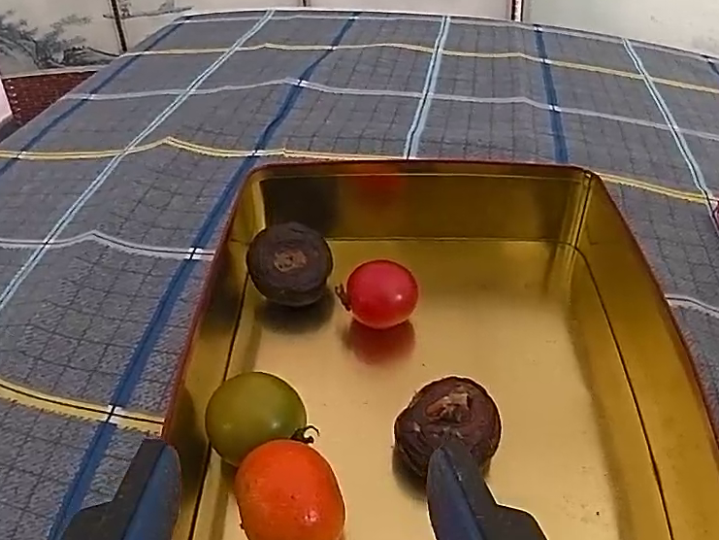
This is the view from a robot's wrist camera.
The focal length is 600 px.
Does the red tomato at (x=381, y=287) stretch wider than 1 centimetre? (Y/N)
Y
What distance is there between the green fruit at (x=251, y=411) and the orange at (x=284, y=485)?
It's about 3.5 centimetres.
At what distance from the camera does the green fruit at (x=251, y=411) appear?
I'd estimate 20.2 centimetres.
